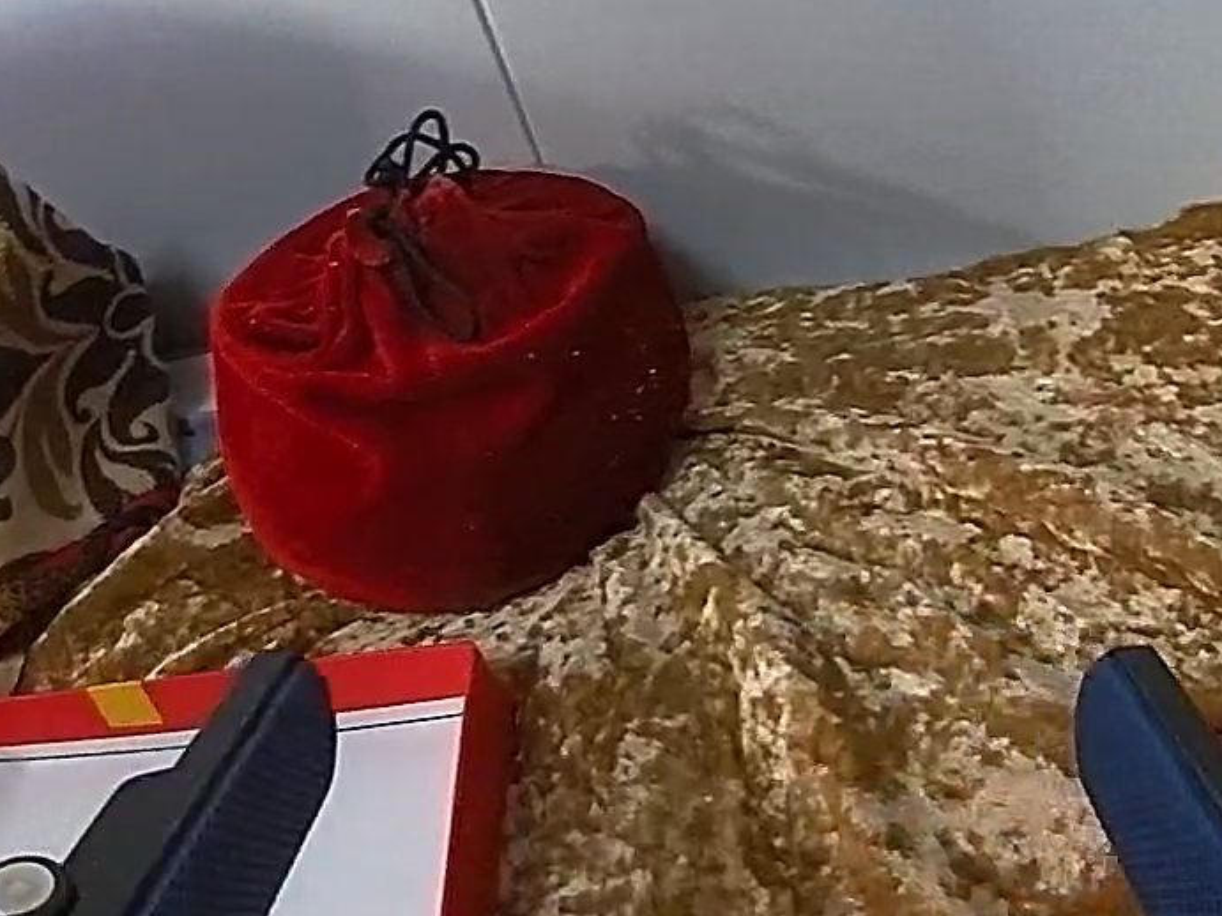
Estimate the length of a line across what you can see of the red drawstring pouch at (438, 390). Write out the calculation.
Physical size ≈ 16.6 cm
Edges: (262, 543), (641, 217)
Apparent size = √((641 − 262)² + (543 − 217)²) = 500 px
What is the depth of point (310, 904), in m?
0.25
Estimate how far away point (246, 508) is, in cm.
34.6
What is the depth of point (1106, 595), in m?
0.27
